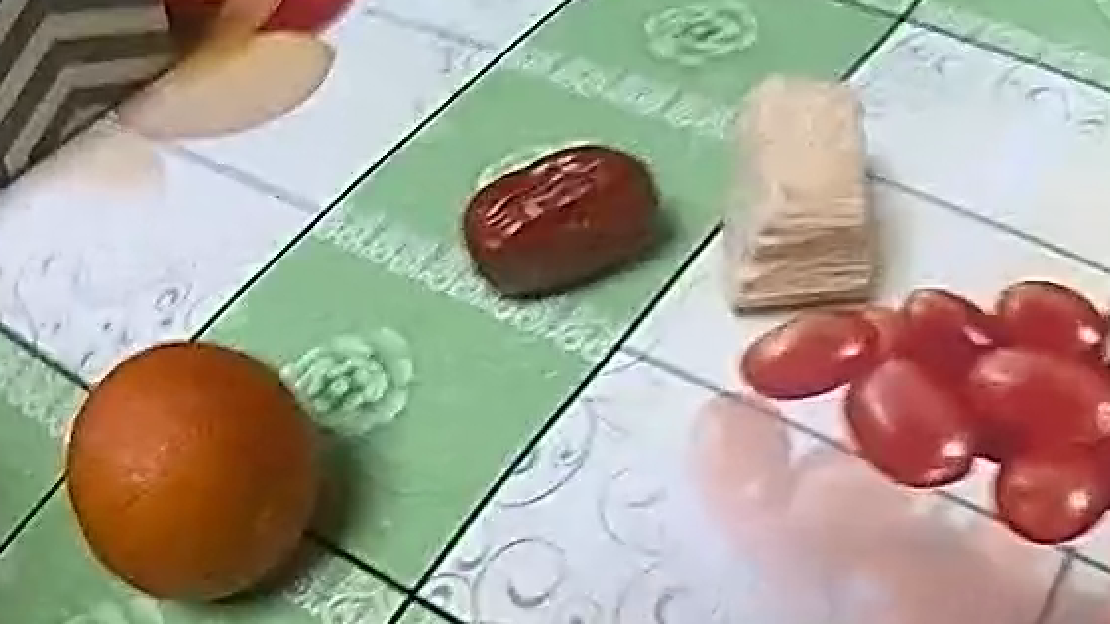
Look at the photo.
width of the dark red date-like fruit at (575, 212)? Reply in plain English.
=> Probably around 19 millimeters.
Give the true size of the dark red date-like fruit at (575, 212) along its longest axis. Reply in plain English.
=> Roughly 28 millimeters.
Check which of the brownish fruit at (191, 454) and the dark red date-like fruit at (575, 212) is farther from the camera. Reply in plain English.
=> That would be the dark red date-like fruit.
